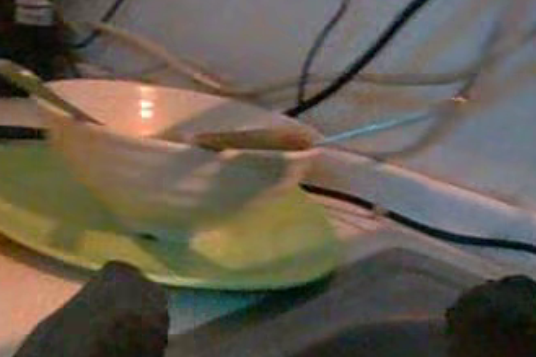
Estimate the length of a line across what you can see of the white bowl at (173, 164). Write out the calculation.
Real size ≈ 11.7 cm
Edge pixels: (51, 138), (286, 188)
Apparent size = √((286 - 51)² + (188 - 138)²) = 240 px
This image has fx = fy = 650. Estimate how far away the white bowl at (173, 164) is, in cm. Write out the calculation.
Distance from the camera = focal length · real size / apparent size = 650 · 11.7 / 240 = 31.7 cm
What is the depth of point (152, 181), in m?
0.298
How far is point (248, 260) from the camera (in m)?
0.336
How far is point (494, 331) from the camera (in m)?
0.092
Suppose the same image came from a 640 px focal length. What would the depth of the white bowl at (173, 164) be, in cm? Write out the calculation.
Distance from the camera = focal length · real size / apparent size = 640 · 11.7 / 240 = 31.2 cm
